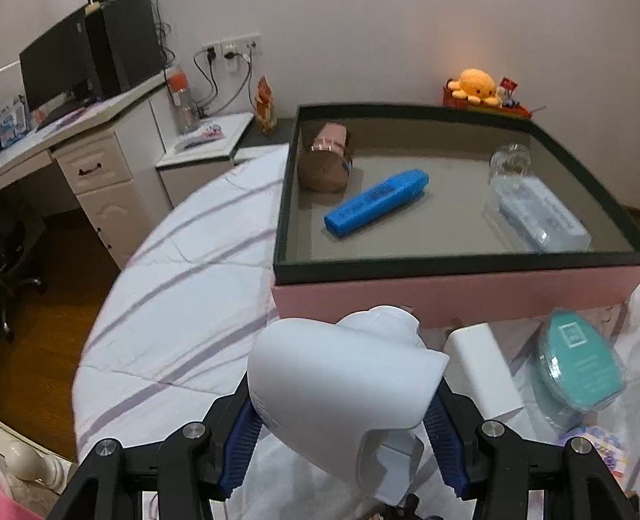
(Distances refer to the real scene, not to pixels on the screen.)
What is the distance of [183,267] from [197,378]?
0.096m

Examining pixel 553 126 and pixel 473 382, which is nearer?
pixel 473 382

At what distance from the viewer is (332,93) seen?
1.193 m

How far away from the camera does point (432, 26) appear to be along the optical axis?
943mm

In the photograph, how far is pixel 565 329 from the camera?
143 millimetres

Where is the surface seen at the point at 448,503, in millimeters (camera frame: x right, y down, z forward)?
(61, 116, 110)

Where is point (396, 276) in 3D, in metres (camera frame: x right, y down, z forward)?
(0.037, 0.008, 0.152)

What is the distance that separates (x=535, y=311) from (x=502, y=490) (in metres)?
0.168

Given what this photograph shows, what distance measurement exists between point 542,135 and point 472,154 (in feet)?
0.309

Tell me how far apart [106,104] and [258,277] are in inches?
40.00

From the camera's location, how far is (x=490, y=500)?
0.044m

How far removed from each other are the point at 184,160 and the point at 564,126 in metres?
1.719

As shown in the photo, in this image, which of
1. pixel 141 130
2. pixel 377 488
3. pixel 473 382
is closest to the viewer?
pixel 377 488

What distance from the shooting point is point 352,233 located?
241 mm

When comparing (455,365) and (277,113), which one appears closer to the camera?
(455,365)

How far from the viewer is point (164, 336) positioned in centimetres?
18.7

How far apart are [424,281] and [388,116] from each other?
0.235 metres

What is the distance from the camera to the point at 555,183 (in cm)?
26.8

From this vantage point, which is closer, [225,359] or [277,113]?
[225,359]

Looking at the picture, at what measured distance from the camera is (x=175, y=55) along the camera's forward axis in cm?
104.3

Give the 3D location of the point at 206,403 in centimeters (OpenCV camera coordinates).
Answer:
(-6.4, 7.8, 15.5)

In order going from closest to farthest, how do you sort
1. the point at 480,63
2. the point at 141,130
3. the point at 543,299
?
the point at 543,299 < the point at 141,130 < the point at 480,63

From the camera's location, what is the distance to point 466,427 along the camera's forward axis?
0.229 ft
